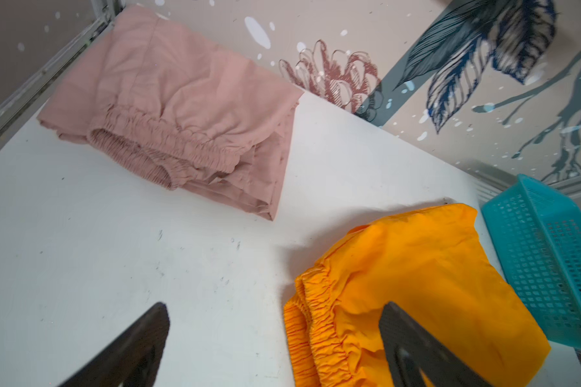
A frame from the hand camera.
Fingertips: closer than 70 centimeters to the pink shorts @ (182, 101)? yes
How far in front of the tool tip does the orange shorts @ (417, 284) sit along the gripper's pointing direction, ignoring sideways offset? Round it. Approx. 21 centimeters.
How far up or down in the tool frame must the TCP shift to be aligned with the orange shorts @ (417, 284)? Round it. The TCP, moving up or down in the gripper frame to center on the orange shorts @ (417, 284), needs to go 22 centimeters down.
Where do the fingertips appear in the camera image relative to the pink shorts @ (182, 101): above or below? The fingertips appear below the pink shorts @ (182, 101) in the camera image.
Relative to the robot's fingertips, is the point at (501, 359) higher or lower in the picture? The point at (501, 359) is lower in the picture.
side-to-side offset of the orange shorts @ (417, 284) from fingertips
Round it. 26 centimeters right to line up with the orange shorts @ (417, 284).
